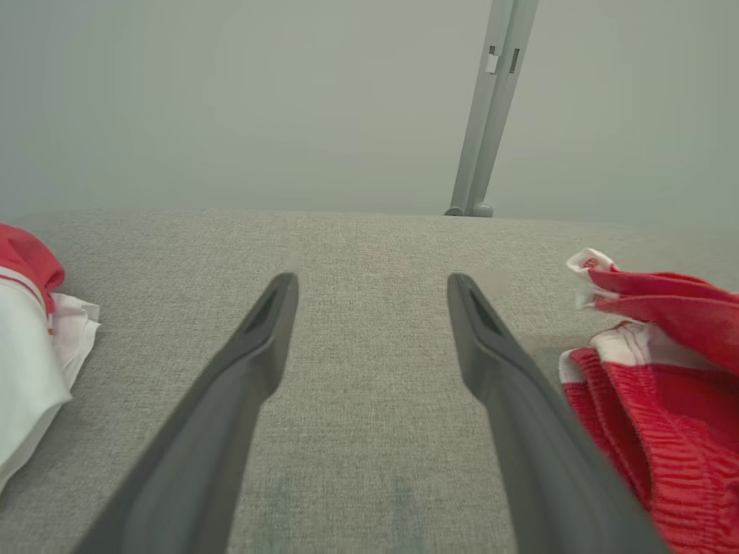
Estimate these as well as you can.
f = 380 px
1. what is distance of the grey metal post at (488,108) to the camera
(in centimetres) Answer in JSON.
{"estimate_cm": 59.6}
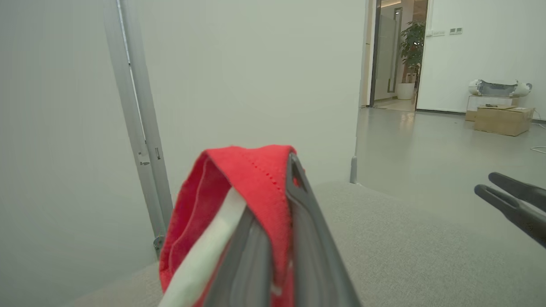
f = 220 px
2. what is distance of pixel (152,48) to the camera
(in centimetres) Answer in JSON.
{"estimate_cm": 54.9}
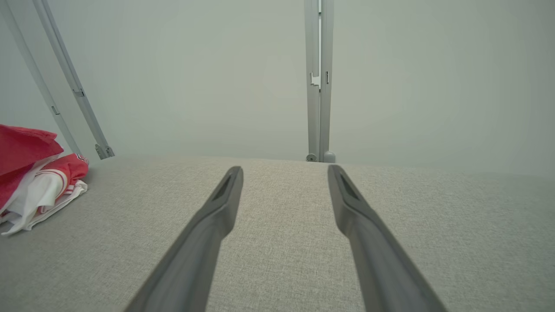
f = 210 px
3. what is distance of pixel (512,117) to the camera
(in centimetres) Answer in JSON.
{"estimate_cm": 53.0}
